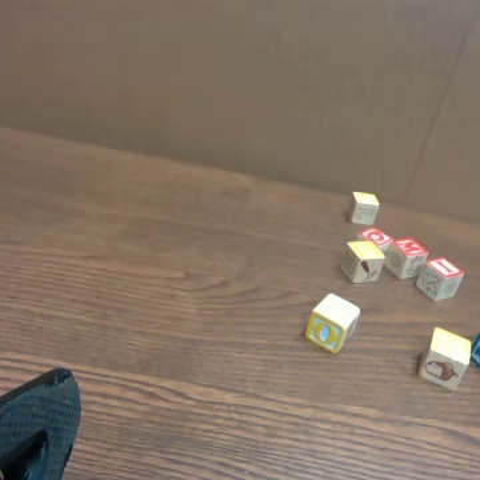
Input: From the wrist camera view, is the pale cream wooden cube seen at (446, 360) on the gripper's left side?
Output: no
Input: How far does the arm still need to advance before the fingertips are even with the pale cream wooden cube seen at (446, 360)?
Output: 181 mm
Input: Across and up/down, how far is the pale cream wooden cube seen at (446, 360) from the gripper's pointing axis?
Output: right: 110 mm / down: 151 mm
